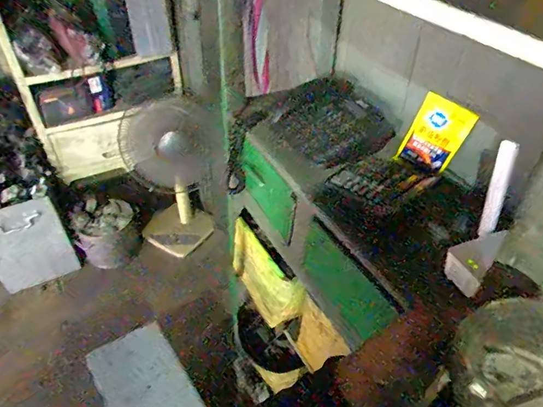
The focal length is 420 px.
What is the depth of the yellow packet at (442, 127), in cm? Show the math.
Edge pixels: (454, 102), (421, 166)
Physical span ≈ 11.8 cm
Span in pixels = √((454 - 421)² + (166 - 102)²) = 72 px
Distance = focal length × physical span / span in pixels = 420 × 11.8 / 72 = 68.8 cm
